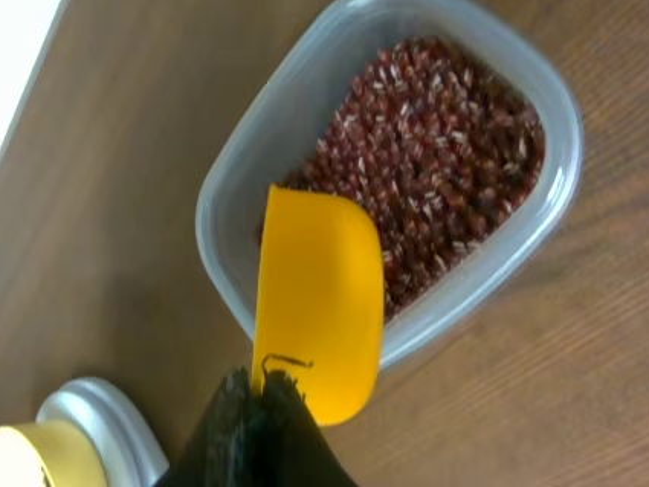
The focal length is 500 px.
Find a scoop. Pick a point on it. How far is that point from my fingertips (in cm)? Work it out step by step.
Where the fingertips would meet: at (261, 393), depth ~ 9.5 cm
Scoop: at (319, 283), depth ~ 11.8 cm
Ahead = object depth - fingertip depth = 11.8 - 9.5 = 2.3 cm
Right of the fingertips ~ 1.4 cm
Down from the fingertips ~ -1.8 cm
Straight-line distance = sqrt(ahead**2 + right**2 + down**2) = sqrt(2.3**2 + 1.4**2 + (-1.8)**2) = 3.2 cm
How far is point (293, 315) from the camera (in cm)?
11.4
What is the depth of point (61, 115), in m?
0.46
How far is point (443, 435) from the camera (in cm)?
25.3
